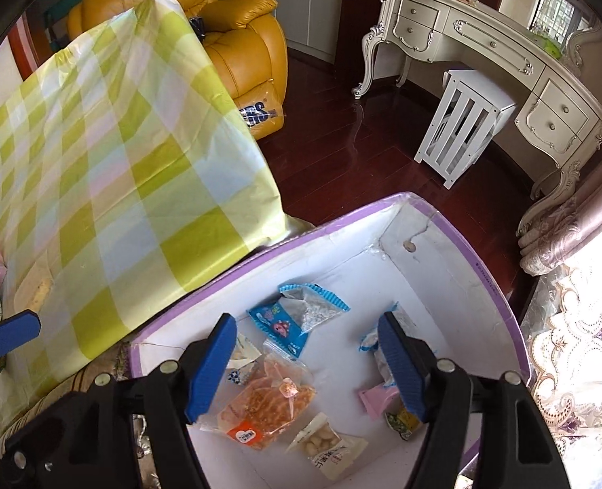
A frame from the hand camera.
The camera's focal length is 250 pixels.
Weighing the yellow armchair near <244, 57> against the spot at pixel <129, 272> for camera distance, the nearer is the spot at pixel <129, 272>.
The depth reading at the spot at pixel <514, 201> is 0.990 m.
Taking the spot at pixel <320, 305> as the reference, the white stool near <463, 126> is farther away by 0.475 m.
